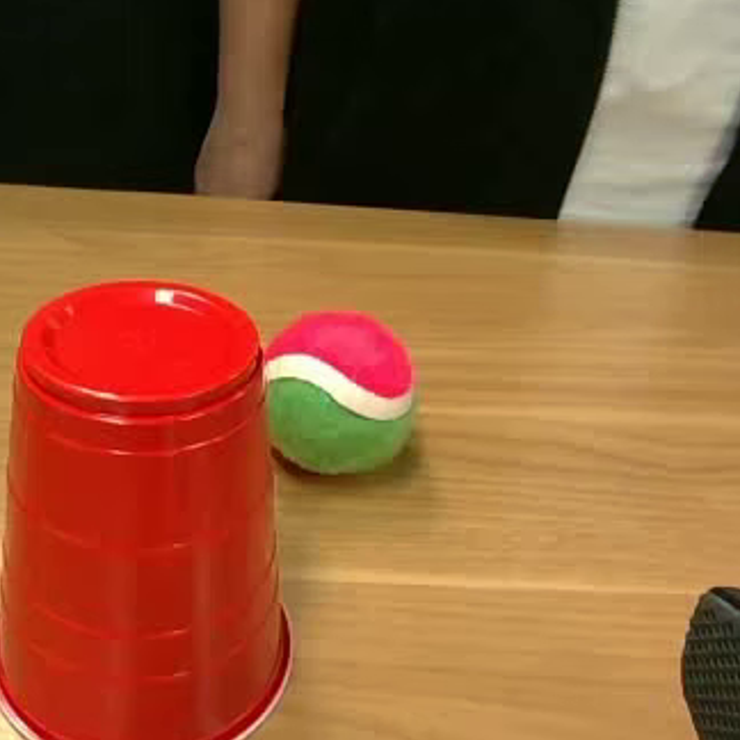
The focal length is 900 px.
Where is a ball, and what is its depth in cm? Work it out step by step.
Location: (341, 375)
Edges: (340, 314), (340, 473)
Size in the image = 473 - 314 = 159 px
Physical size ≈ 6.1 cm
Distance from the camera = focal length × physical size / size in the image = 900 × 6.1 / 159 = 34.5 cm
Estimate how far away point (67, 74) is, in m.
0.632
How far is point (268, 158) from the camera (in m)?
0.658
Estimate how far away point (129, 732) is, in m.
0.244
